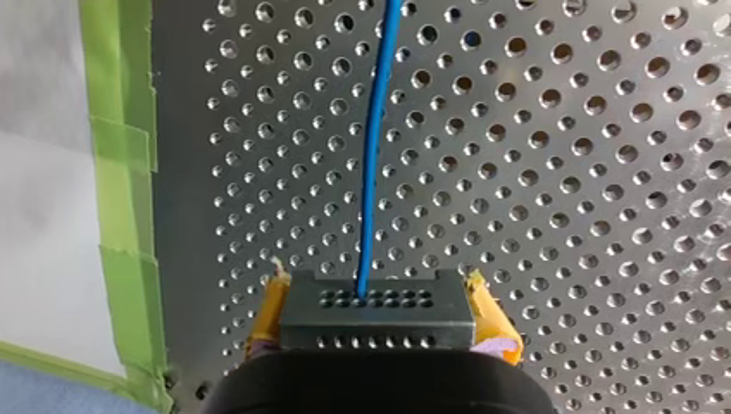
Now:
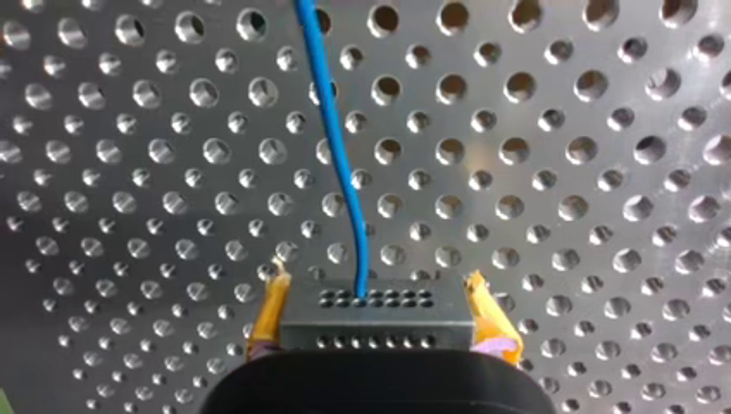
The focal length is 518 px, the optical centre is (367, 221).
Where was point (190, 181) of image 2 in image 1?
[349, 166]
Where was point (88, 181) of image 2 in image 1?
[279, 153]
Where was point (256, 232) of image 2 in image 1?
[382, 206]
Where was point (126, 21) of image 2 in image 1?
[341, 60]
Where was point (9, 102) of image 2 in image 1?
[244, 93]
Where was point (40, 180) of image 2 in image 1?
[246, 146]
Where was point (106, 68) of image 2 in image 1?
[317, 85]
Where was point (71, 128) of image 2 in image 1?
[280, 117]
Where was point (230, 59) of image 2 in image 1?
[399, 95]
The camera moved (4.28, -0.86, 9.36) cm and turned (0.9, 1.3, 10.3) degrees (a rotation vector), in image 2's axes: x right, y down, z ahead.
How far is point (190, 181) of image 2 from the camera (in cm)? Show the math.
In image 1: (349, 166)
Lens distortion: small
Without the rotation = (349, 166) rotated by (-0.9, -1.3, -10.3) degrees = (329, 179)
Disparity in x = 329 - 190 = 139 px
Pixels from centre = 329 - 367 = -38 px
Depth = (focal length · move right - pixels from centre · move ahead) / disparity = (518 · 4.28 - (-38) · 9.36) / 139 = (2217.04 - (-355.68)) / 139 = 2572.72 / 139 = 18.5 cm
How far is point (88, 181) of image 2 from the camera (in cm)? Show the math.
In image 1: (279, 153)
Lens distortion: small
Without the rotation = (279, 153) rotated by (-0.9, -1.3, -10.3) degrees = (257, 179)
Disparity in x = 257 - 88 = 169 px
Pixels from centre = 257 - 367 = -110 px
Depth = (focal length · move right - pixels from centre · move ahead) / disparity = (518 · 4.28 - (-110) · 9.36) / 169 = (2217.04 - (-1029.6)) / 169 = 3246.64 / 169 = 19.2 cm
